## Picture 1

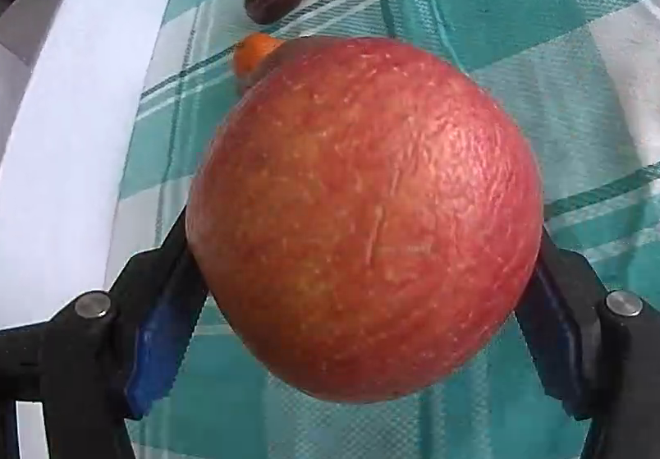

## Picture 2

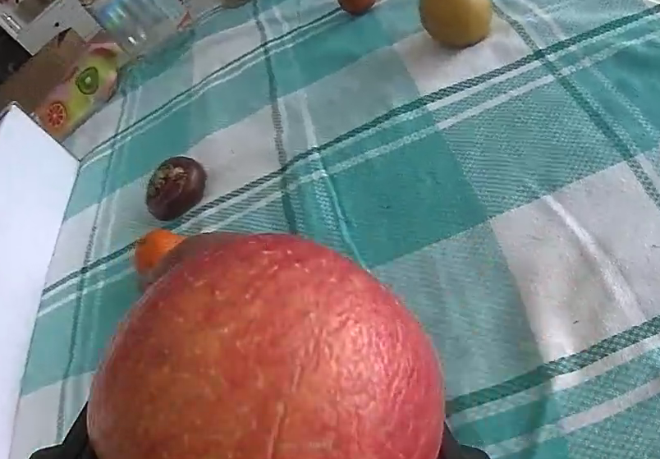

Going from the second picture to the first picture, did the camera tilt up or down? down
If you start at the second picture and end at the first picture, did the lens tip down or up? down
